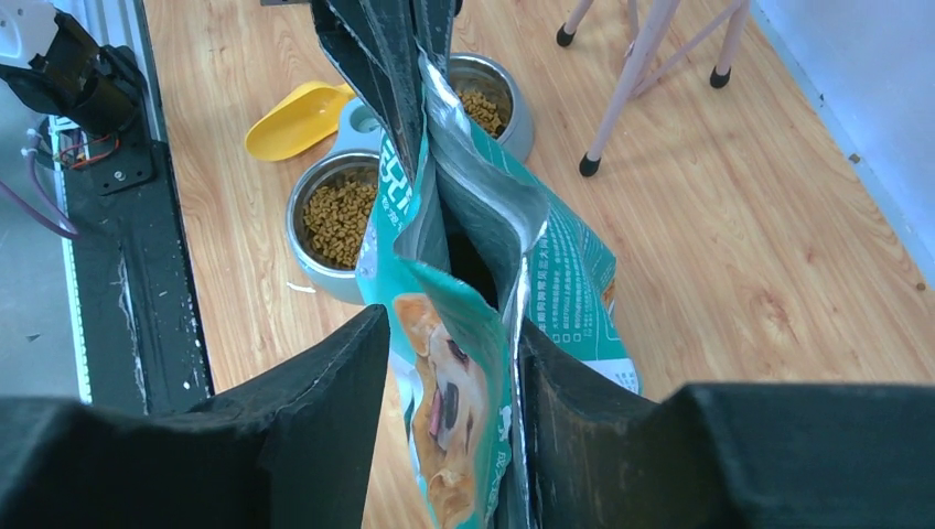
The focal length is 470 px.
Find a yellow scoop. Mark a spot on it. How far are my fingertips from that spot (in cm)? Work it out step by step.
Where the fingertips would meet: pixel (443, 319), depth: about 14.9 cm
Yellow scoop: pixel (300, 121), depth: about 51.9 cm
Forward = object depth - fingertip depth = 51.9 - 14.9 = 37.0 cm
Right of the fingertips: about -17.2 cm
Down from the fingertips: about -17.2 cm
Straight-line distance = sqrt(forward^2 + right^2 + down^2) = sqrt(37.0^2 + (-17.2)^2 + (-17.2)^2) = 44.3 cm
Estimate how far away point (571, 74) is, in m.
0.551
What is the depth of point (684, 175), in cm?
50.7
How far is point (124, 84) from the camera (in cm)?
57.2
